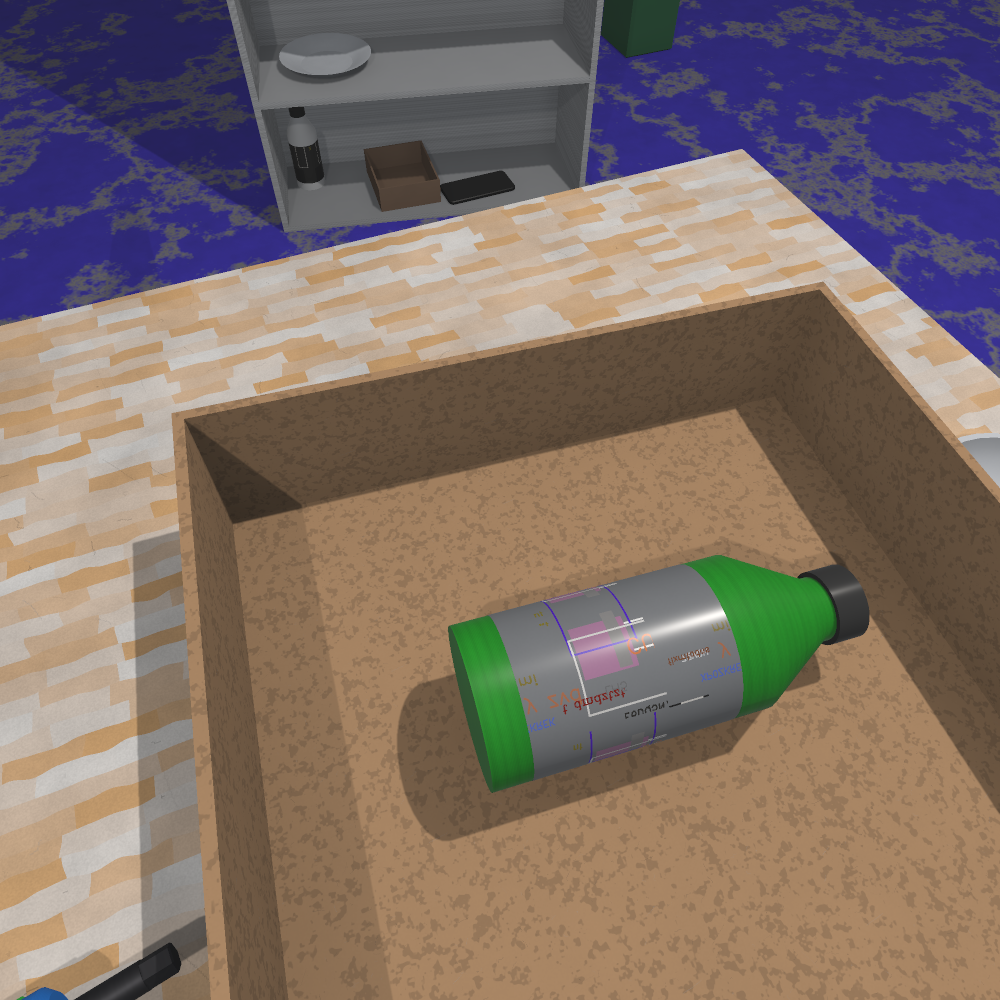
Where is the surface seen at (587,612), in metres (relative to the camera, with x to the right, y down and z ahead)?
(0.031, 0.040, 0.276)

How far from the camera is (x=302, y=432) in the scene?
1.111 ft

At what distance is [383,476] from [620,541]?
4.67 inches

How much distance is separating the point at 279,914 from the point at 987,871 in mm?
255

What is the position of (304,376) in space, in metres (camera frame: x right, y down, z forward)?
(-0.109, -0.069, 0.433)

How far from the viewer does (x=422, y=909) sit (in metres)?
0.273

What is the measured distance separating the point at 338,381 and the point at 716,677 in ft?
0.625

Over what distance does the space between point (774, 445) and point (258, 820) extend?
11.69 inches

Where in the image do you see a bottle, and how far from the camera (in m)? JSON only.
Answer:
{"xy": [641, 660], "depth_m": 0.266}

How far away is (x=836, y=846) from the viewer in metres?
0.286

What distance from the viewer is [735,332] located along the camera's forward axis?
0.371 metres

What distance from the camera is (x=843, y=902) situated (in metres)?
0.275

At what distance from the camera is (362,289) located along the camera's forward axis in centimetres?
47.8

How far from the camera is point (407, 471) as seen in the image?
0.381 meters

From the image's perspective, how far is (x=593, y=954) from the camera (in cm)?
26.5

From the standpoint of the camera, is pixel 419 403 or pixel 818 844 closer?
pixel 818 844

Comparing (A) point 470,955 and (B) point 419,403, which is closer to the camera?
(A) point 470,955

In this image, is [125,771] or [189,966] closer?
[189,966]
